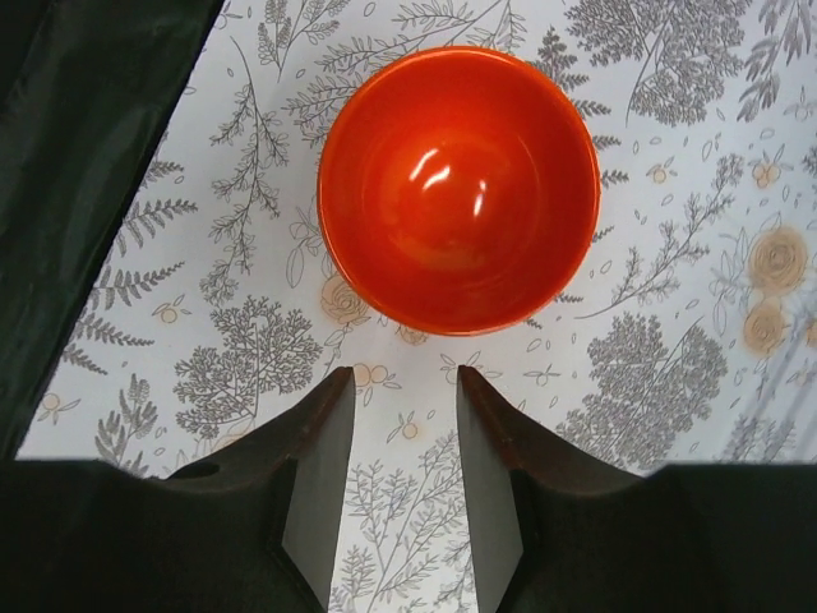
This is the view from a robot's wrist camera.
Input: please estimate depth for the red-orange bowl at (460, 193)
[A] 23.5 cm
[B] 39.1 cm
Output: [A]
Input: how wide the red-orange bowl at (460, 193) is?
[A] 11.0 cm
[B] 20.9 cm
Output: [A]
